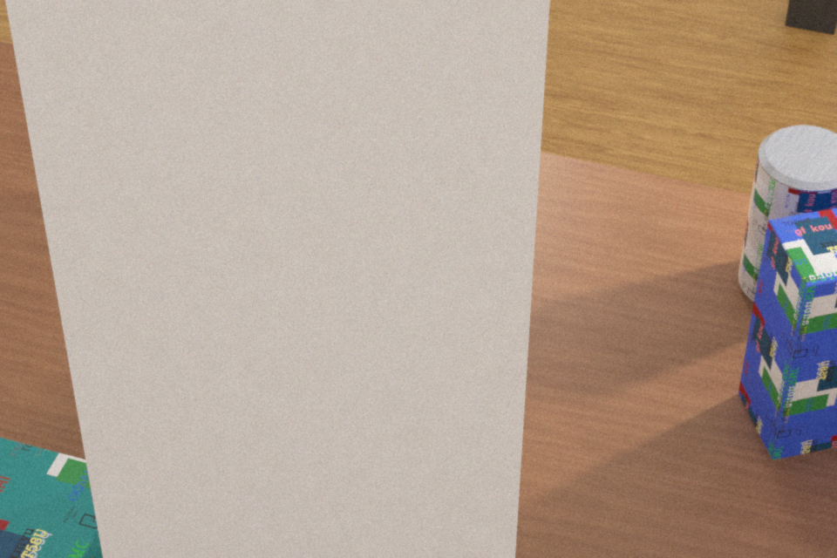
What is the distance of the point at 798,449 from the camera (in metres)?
1.264

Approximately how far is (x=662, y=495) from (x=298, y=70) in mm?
592

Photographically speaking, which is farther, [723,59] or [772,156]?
[723,59]

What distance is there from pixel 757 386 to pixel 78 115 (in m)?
0.642

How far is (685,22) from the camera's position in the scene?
3.127 metres

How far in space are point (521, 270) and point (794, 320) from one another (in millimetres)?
427

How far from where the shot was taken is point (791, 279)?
117.8cm

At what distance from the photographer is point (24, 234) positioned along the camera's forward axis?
4.646 feet

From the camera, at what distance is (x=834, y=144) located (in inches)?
51.33

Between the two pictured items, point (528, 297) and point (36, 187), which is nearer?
point (528, 297)

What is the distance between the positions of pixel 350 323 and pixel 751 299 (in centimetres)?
60.1

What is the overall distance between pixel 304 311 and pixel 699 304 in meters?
0.601

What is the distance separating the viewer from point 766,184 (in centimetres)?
129.4

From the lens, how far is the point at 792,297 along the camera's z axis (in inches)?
46.52

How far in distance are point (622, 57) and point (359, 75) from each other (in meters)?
2.371

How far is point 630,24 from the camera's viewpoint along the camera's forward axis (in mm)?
3122

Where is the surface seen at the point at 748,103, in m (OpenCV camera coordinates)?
(0.502, -0.267, 2.981)

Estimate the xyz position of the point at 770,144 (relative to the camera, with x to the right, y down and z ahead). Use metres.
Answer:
(0.234, -0.090, 1.303)

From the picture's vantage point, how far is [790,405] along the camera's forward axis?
123.0 cm

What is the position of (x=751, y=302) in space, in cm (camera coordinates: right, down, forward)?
(23.2, 1.7, 136.9)

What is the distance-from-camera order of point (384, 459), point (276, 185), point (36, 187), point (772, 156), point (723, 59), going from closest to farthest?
point (276, 185) → point (384, 459) → point (772, 156) → point (36, 187) → point (723, 59)

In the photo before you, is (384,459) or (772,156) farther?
(772,156)

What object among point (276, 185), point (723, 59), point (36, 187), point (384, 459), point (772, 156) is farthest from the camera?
point (723, 59)
